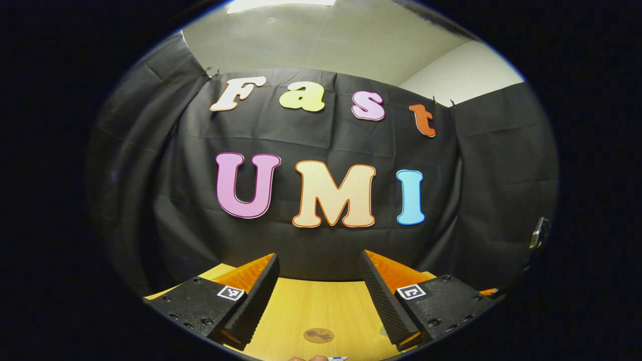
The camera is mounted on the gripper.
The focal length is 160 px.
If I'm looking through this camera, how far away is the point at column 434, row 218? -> 64.4 centimetres.
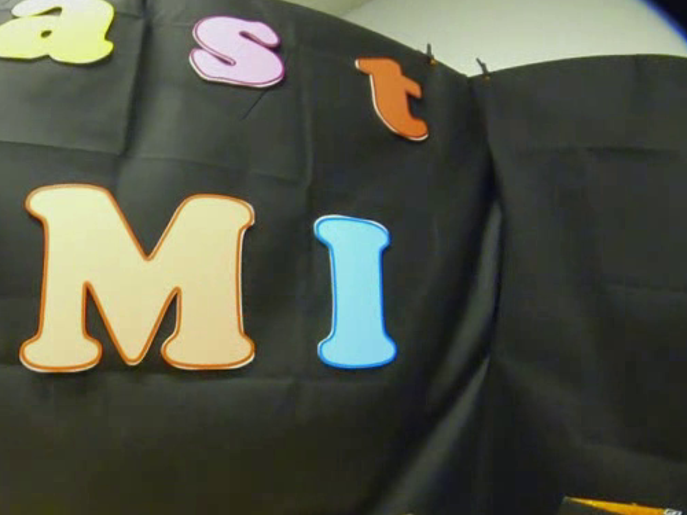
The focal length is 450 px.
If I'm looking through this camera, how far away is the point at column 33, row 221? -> 48.7 centimetres.
